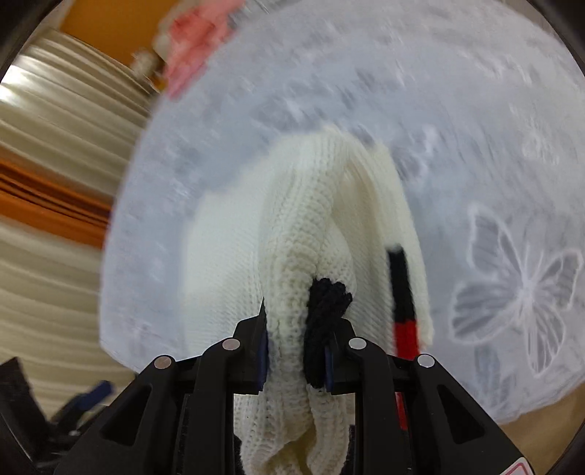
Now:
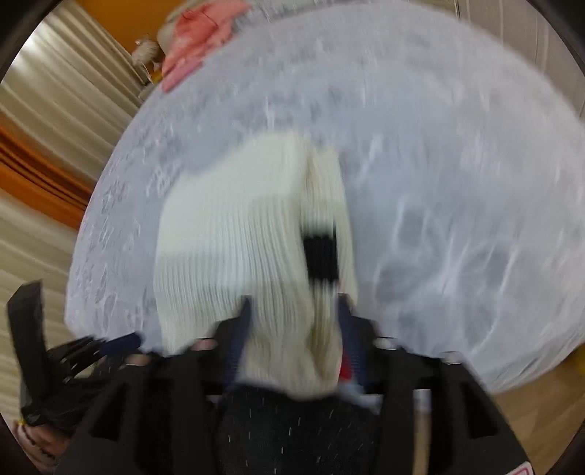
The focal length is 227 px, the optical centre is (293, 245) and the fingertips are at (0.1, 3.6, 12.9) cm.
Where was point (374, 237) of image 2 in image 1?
[447, 255]
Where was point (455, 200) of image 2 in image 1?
[527, 201]
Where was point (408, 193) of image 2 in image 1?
[478, 195]
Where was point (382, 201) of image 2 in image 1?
[450, 209]
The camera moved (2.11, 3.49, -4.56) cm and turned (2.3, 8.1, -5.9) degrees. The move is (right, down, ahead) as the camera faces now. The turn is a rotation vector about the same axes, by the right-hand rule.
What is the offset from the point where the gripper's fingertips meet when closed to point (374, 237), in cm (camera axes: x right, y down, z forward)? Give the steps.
Match in image 1: (447, 255)
Lens distortion: too large to triangulate
Depth: about 21.5 cm
Right of the camera: about 8.0 cm
Down from the camera: about -0.8 cm
From the fingertips = (right, down, depth) - fingertips = (8.0, -0.8, 21.5) - (0.1, 3.6, 12.9) = (7.9, -4.4, 8.6) cm
Is that point where the fingertips would close? no
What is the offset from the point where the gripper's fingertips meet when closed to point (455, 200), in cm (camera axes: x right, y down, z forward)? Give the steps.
Match in image 1: (527, 201)
Lens distortion: too large to triangulate
Depth: about 19.3 cm
Right of the camera: about 17.2 cm
Down from the camera: about -4.8 cm
From the fingertips = (right, down, depth) - fingertips = (17.2, -4.8, 19.3) - (0.1, 3.6, 12.9) = (17.1, -8.4, 6.4) cm
Is that point where the fingertips would close? no
